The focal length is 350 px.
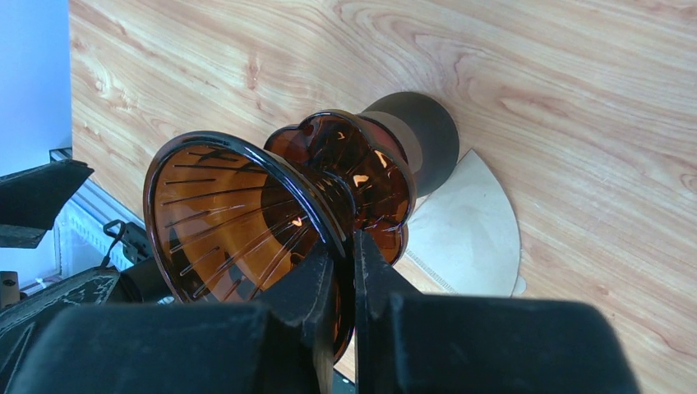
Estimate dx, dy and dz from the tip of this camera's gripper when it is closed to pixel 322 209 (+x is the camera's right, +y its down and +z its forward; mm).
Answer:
(-1, -13, -35)

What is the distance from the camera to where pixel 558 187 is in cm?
26.5

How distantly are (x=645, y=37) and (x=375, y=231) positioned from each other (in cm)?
21.2

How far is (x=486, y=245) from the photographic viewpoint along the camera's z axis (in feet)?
0.984

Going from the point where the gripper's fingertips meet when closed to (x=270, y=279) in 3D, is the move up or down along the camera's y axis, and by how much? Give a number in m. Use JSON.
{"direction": "down", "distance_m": 0.025}

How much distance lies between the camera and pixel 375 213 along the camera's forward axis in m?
0.178

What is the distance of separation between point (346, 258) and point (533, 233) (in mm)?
228

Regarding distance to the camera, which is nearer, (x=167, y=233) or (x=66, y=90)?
(x=167, y=233)

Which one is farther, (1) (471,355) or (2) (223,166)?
(2) (223,166)

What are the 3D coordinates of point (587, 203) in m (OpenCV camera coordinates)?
(0.180, 0.006, 0.259)

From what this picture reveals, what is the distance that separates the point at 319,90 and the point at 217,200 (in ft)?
0.650

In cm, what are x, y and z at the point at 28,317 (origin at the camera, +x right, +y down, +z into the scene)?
(-13.9, 5.4, 15.3)

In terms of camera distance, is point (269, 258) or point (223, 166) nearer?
point (223, 166)

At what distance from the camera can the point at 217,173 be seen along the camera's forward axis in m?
0.159

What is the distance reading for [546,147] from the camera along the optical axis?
26.1cm

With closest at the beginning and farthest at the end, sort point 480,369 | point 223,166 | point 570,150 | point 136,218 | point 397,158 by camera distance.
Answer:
1. point 480,369
2. point 223,166
3. point 397,158
4. point 570,150
5. point 136,218

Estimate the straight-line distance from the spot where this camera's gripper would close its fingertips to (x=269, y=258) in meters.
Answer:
0.048

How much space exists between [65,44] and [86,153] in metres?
0.163

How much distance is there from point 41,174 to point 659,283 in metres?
0.419

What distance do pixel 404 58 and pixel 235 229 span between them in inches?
7.91

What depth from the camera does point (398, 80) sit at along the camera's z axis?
0.974ft

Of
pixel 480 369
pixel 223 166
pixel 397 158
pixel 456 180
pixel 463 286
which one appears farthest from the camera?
pixel 463 286

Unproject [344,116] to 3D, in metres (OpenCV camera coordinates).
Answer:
(0.000, -0.039, 0.176)

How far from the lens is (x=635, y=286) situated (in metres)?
0.260

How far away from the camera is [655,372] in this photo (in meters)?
0.271

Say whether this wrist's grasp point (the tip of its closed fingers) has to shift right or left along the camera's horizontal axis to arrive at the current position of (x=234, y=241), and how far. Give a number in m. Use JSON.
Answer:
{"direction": "left", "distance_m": 0.049}

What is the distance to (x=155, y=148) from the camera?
0.472 meters
